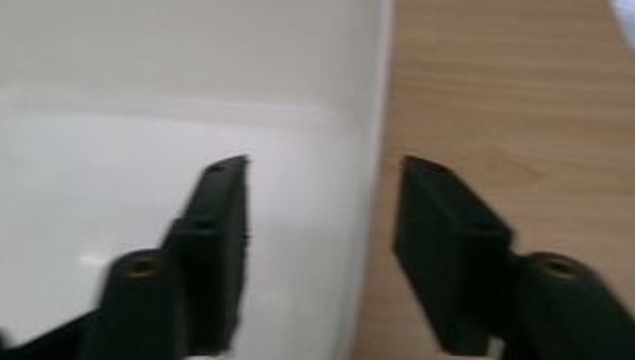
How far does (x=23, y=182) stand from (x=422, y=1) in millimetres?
281

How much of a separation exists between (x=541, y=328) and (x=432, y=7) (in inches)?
11.34

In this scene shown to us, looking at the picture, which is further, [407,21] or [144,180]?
[407,21]

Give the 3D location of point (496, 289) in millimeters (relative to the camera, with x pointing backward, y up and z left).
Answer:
(-80, -19, -30)

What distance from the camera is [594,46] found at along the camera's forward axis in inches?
10.98

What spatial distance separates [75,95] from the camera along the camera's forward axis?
0.895ft

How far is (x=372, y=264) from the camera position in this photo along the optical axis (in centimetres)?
19.8

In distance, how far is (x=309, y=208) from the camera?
0.216 metres

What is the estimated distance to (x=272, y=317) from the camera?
185mm

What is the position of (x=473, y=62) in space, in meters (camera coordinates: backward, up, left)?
(-0.275, 0.070, -0.093)

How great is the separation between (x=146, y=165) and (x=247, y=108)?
0.066m

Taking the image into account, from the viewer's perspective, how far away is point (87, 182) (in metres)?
0.232

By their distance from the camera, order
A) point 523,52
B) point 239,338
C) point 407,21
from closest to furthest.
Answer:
point 239,338, point 523,52, point 407,21

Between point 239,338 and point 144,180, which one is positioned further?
point 144,180

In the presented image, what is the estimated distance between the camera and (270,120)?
9.89 inches

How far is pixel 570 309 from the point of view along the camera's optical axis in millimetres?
64

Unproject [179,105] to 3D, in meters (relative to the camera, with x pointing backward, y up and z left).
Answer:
(-0.263, 0.045, 0.083)

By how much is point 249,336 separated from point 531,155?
16.2 cm

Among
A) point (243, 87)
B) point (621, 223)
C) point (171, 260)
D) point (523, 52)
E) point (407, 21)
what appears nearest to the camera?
point (171, 260)

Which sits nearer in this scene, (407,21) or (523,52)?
(523,52)

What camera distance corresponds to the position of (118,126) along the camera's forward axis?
0.840 feet

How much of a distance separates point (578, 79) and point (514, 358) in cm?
23.8

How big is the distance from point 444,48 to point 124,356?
27.4 centimetres
